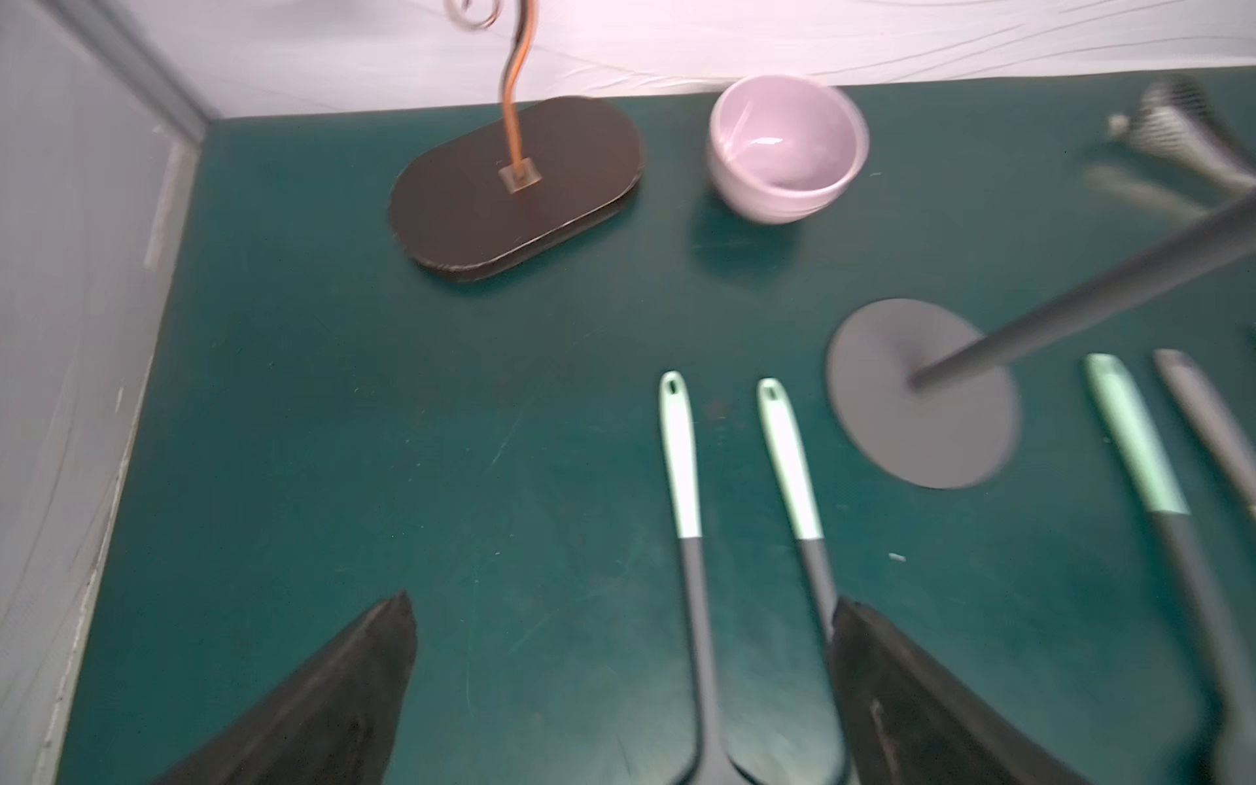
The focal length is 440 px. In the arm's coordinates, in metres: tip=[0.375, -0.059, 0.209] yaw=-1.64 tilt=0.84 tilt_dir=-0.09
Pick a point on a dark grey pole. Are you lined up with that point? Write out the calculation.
Dark grey pole: pixel (1114, 298)
Where the gripper would land if lowered straight down: (611, 584)
Offset right in the image ≈ 0.226 m
Offset up in the image ≈ 0.116 m
Image right, in the arm's axes = (cos(yaw), sin(yaw)) = (cos(-1.64), sin(-1.64)) = (-0.069, -0.998)
Image up, in the arm's axes = (-sin(yaw), cos(yaw)) = (0.998, -0.069)
Move = offset right × image right + offset up × image up = 0.226 × (-0.069, -0.998) + 0.116 × (0.998, -0.069) = (0.100, -0.234) m
Target = tip + move = (0.375, -0.059) + (0.100, -0.234) = (0.475, -0.293) m
Length of the move = √(0.100² + (-0.234)²) = 0.254 m
Lined up (within 0.02 m)? 0.254 ≥ 0.02, so no
